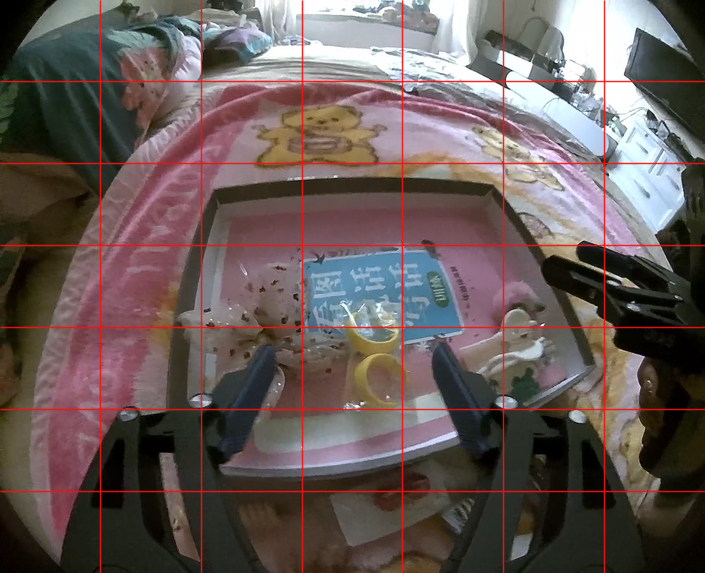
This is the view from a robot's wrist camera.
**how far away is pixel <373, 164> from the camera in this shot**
12.7 inches

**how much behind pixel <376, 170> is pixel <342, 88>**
5.5 inches

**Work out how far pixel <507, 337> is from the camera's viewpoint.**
6.4 inches

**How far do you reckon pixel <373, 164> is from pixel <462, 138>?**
9.0 inches

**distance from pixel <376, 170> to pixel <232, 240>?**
7.5 inches

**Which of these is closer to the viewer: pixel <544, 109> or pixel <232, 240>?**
Pixel <232, 240>

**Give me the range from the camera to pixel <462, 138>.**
16.5 inches

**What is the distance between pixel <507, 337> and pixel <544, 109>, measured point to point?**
81.3 inches

